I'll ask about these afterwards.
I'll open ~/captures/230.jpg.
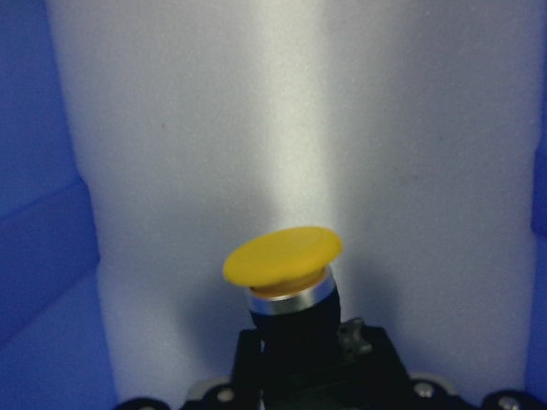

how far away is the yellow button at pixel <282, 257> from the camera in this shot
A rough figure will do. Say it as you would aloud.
Six inches

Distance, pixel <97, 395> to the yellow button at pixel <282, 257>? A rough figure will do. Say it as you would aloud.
Four inches

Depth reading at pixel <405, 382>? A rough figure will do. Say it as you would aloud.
Five inches

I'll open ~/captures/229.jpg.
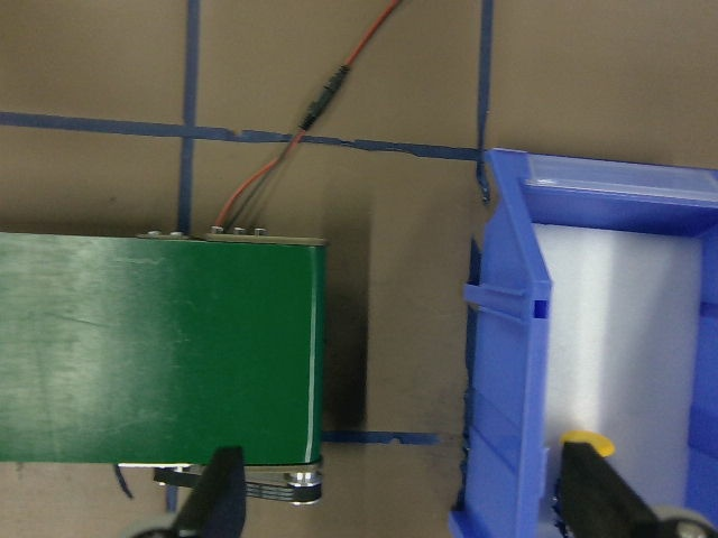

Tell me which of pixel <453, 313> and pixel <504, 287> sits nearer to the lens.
Pixel <504, 287>

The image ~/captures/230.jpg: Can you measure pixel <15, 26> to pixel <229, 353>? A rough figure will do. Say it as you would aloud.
Six inches

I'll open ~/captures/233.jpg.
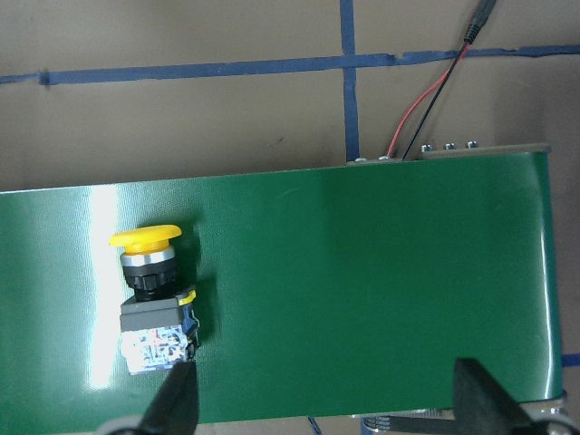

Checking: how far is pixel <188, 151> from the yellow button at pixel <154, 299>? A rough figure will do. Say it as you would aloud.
Five inches

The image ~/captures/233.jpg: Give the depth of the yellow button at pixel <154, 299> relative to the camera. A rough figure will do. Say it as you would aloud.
Nine inches

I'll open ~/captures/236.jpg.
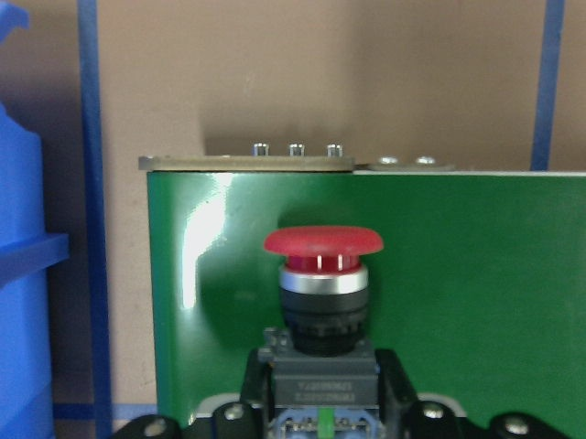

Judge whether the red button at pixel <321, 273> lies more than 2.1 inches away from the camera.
Yes

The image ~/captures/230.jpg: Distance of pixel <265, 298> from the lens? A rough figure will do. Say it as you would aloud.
Six inches

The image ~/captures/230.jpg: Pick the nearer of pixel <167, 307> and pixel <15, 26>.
Pixel <15, 26>

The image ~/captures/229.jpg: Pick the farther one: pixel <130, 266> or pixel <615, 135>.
Pixel <615, 135>

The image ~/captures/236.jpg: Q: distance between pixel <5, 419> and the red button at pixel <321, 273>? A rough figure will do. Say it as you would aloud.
Seven inches

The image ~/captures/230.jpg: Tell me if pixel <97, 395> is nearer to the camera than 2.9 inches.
No

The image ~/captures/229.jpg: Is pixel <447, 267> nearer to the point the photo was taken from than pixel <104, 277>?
No

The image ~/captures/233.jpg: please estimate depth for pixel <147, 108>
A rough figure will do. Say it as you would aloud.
Thirteen inches

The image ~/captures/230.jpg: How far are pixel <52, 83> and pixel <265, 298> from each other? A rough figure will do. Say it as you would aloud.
Four inches

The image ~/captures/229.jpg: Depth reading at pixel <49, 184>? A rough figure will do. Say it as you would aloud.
Sixteen inches

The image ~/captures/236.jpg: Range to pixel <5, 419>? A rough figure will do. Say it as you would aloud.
Eight inches

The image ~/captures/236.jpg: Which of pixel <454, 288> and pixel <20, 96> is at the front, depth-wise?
Pixel <454, 288>

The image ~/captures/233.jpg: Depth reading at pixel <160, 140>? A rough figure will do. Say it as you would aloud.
Thirteen inches

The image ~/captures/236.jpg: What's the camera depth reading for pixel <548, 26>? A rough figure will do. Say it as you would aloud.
Nine inches

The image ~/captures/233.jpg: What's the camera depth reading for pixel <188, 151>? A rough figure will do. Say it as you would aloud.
Thirteen inches

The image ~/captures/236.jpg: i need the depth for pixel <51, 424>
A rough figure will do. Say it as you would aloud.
Nine inches

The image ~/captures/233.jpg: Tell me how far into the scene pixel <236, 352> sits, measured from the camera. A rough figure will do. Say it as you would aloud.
Ten inches

